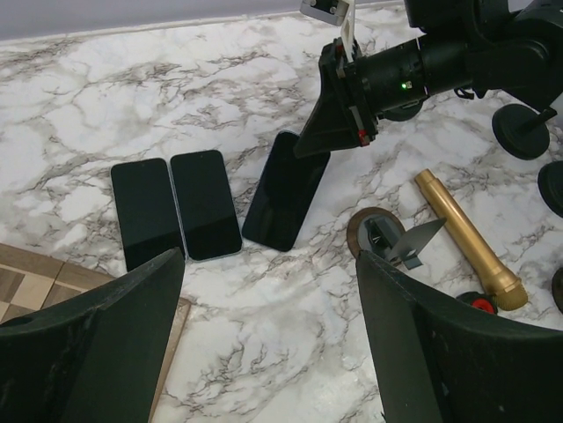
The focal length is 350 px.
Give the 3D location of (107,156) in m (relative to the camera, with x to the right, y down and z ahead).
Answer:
(-0.229, -0.077, 0.445)

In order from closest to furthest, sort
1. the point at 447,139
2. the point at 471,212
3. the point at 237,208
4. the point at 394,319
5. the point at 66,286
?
1. the point at 394,319
2. the point at 66,286
3. the point at 237,208
4. the point at 471,212
5. the point at 447,139

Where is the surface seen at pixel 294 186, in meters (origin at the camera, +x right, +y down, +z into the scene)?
(0.014, -0.038, 0.452)

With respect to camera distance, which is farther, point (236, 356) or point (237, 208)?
point (237, 208)

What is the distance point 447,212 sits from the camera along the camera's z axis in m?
0.511

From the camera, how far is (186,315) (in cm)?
39.0

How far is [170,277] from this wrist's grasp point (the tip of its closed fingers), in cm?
4.1

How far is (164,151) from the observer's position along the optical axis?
466 mm

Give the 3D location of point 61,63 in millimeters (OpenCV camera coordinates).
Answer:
(-309, -211, 472)

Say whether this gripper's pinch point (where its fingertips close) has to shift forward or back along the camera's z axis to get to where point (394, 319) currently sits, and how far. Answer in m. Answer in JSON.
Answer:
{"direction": "back", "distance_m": 0.048}

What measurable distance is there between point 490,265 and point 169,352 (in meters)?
0.442

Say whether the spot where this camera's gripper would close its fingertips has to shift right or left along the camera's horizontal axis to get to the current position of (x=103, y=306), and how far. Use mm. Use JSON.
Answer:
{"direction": "left", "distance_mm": 39}

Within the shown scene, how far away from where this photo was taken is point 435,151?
0.576 meters

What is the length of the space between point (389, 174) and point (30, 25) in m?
0.551

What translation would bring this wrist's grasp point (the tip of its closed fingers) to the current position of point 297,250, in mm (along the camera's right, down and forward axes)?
(25, 28, 315)

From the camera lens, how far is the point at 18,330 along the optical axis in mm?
68

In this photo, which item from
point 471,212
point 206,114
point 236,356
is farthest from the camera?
point 471,212

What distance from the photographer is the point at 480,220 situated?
0.552 metres

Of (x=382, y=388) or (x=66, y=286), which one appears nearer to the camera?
(x=382, y=388)

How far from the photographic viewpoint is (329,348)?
0.433m

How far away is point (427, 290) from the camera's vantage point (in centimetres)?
9.7

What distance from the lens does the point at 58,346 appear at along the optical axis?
6.8 cm

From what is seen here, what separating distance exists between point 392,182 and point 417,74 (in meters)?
0.236

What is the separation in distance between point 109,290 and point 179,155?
0.385m

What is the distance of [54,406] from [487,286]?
54.6cm

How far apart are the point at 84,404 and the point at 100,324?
0.057 ft

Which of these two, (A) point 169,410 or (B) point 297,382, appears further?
(B) point 297,382
